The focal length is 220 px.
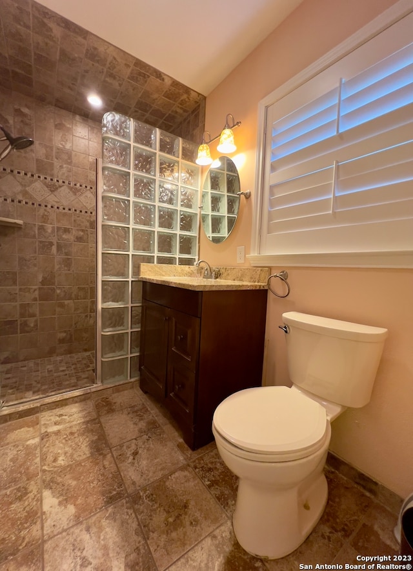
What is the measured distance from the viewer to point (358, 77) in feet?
3.22

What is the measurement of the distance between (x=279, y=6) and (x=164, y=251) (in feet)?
5.13

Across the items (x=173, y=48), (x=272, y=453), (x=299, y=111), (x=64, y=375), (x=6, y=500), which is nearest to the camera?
(x=272, y=453)

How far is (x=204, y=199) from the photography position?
6.12ft

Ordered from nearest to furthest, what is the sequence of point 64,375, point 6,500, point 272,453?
point 272,453 < point 6,500 < point 64,375

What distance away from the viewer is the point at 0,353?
1938mm

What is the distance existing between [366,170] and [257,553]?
1.50 m

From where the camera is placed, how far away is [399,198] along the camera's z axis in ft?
2.92

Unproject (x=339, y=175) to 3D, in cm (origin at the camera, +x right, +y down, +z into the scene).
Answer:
(63, -52, 105)

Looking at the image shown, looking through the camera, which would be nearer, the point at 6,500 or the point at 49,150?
the point at 6,500

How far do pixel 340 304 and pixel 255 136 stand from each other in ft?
3.87

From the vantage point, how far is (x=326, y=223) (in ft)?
3.63

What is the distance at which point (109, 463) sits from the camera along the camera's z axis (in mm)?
1054

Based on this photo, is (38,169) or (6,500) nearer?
(6,500)

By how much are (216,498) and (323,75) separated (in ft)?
6.56

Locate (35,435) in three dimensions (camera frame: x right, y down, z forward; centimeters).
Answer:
(-93, 81, 120)

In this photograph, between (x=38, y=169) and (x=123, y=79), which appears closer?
(x=123, y=79)

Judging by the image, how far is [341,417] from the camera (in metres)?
1.06

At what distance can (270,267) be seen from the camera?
4.46 ft

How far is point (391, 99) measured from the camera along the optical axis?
899 mm

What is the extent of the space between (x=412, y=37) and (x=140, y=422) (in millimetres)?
2185

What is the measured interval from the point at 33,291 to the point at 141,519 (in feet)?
6.52

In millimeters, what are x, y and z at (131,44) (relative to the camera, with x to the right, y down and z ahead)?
(-475, -1535, 1418)
